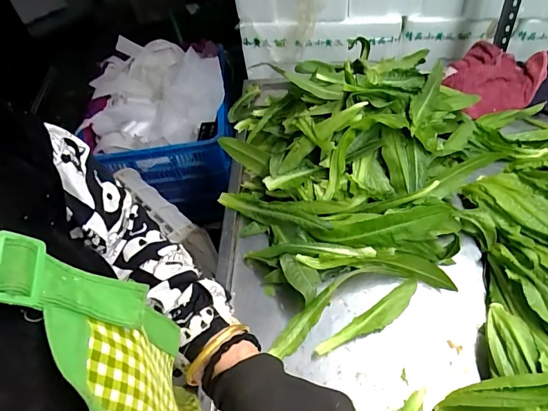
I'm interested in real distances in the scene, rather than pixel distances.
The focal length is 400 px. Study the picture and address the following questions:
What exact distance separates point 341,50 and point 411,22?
18.9 centimetres

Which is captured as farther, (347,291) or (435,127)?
(435,127)

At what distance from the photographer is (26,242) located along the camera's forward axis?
187mm

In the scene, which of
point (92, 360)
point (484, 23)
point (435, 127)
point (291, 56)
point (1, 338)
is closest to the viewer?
point (1, 338)

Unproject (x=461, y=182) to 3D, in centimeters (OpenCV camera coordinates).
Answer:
(29.8, -3.7, 61.2)

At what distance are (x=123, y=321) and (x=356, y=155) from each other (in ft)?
1.50

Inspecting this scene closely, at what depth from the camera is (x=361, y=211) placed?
57.7cm

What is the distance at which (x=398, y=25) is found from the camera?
1.02 m

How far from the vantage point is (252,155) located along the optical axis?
0.65 meters

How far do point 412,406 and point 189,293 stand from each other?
0.29 meters

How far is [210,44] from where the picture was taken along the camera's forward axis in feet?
5.00

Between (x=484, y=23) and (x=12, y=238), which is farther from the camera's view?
(x=484, y=23)

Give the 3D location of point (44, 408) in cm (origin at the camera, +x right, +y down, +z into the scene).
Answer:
(-9.6, 8.6, 17.6)

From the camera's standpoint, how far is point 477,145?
68.9cm

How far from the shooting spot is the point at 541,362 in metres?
0.39

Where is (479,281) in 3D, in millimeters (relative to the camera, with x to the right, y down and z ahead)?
(287, 106, 534)

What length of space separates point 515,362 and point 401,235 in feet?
0.66

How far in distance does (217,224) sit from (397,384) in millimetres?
1005

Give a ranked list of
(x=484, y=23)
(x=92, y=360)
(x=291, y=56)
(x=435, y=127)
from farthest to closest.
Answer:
1. (x=291, y=56)
2. (x=484, y=23)
3. (x=435, y=127)
4. (x=92, y=360)

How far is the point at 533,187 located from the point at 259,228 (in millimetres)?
407

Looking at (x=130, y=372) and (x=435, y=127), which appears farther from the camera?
(x=435, y=127)

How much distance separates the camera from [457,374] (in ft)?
1.50

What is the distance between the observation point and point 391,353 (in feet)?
1.58
